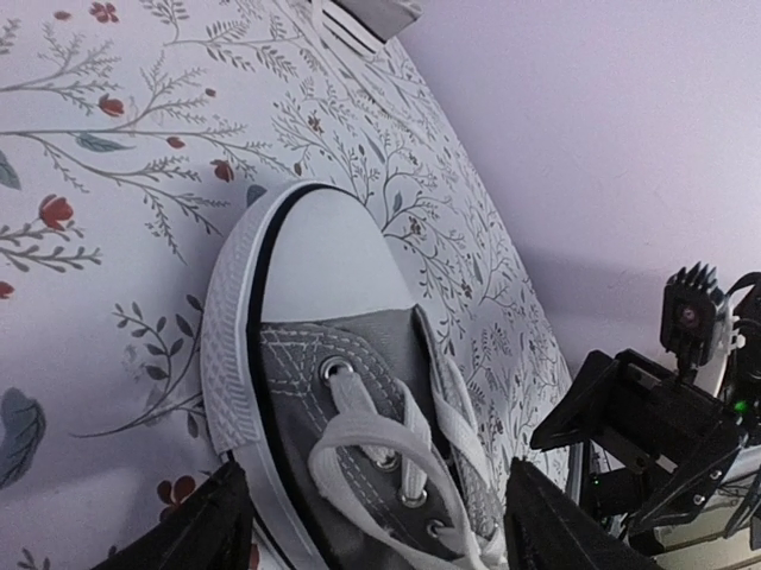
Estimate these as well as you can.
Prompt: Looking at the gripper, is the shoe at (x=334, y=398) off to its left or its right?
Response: I'm going with left.

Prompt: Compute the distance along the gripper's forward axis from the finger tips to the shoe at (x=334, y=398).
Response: Around 0.023m forward.

